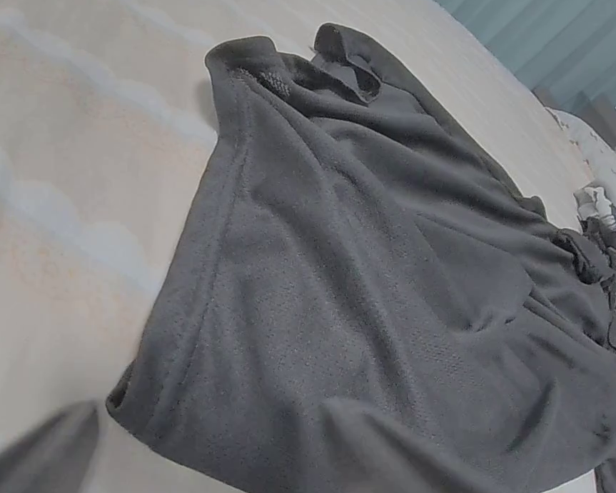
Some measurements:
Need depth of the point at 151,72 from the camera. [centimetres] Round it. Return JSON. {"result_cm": 16}
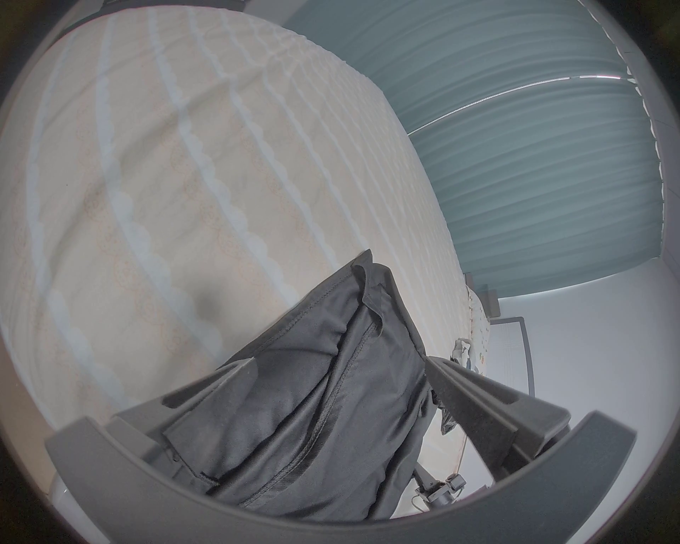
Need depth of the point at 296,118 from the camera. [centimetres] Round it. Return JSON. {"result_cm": 22}
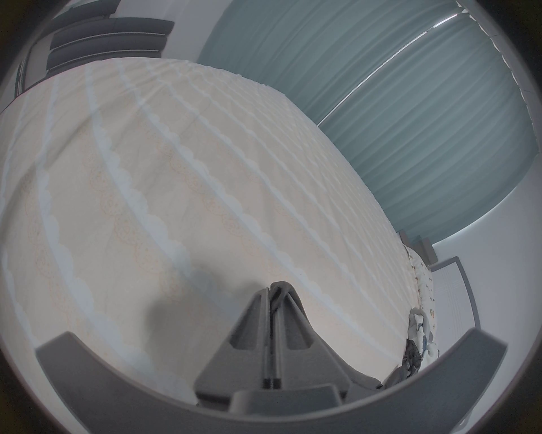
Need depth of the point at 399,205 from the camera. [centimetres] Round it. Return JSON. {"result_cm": 109}
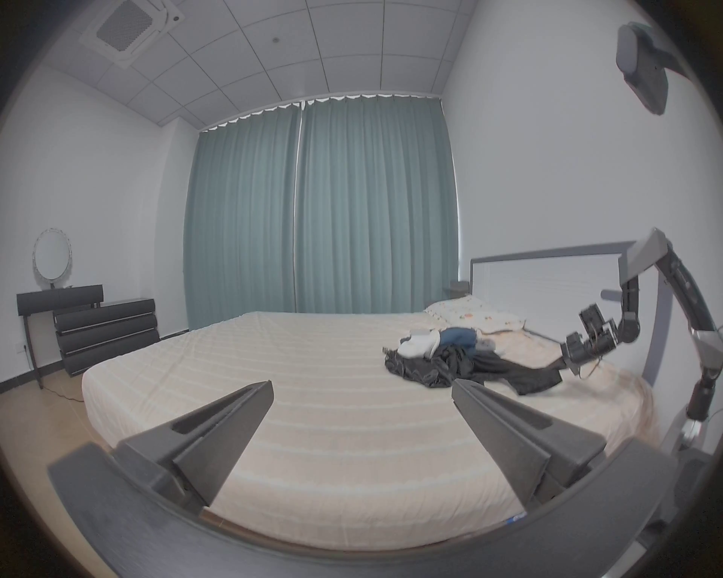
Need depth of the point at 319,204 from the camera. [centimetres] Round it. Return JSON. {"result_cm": 190}
